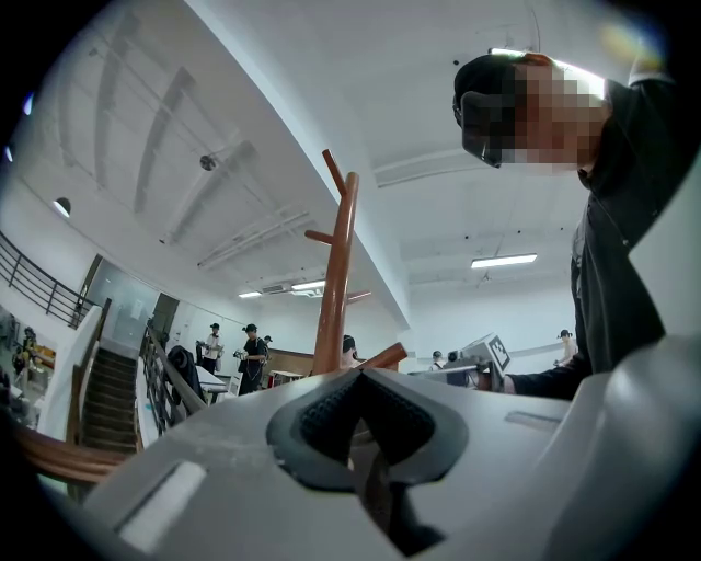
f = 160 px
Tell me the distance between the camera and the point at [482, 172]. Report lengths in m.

1.73 m

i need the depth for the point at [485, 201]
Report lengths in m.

2.10 m

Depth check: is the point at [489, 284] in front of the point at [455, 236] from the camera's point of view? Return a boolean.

false

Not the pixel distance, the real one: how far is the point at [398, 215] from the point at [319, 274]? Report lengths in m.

2.28 m

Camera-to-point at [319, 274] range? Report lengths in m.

3.97 m

